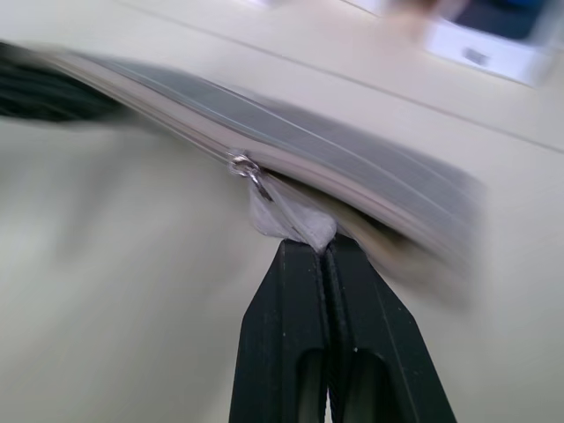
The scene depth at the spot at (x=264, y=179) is 9 centimeters.
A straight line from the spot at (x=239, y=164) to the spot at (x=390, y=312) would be 6 centimeters long.
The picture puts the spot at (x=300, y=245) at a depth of 8 centimeters.
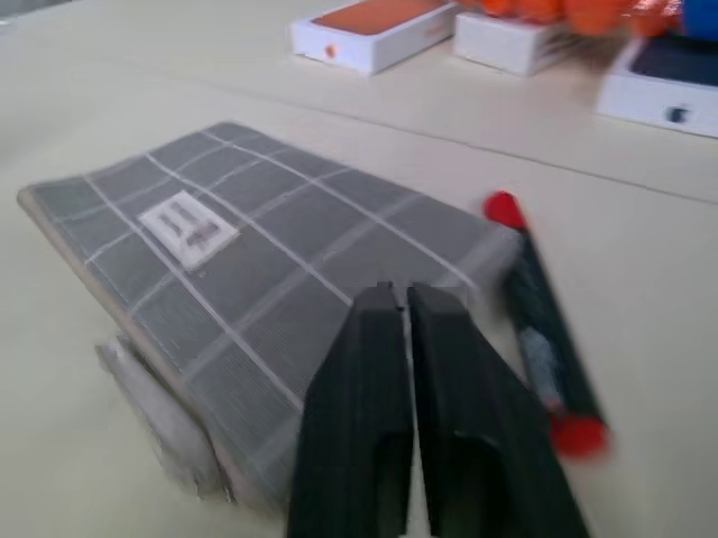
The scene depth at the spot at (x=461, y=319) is 8 centimeters.
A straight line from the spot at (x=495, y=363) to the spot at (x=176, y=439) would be 10 centimeters long.
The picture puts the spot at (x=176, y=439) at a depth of 13 centimeters.
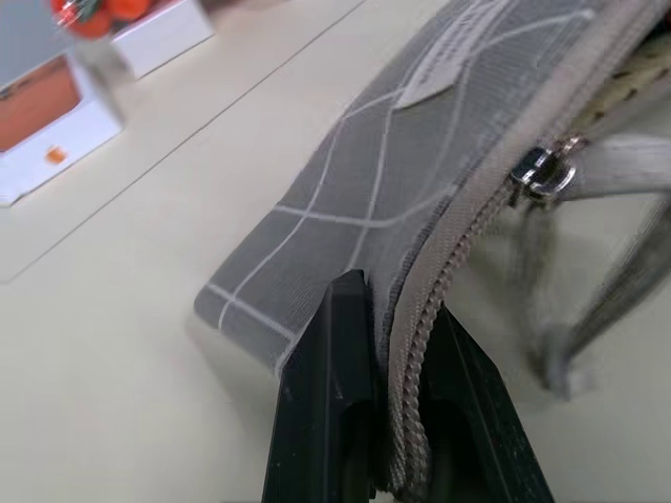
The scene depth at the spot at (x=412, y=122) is 11 centimeters.
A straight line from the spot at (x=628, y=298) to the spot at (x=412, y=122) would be 7 centimeters long.
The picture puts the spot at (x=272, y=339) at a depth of 12 centimeters.
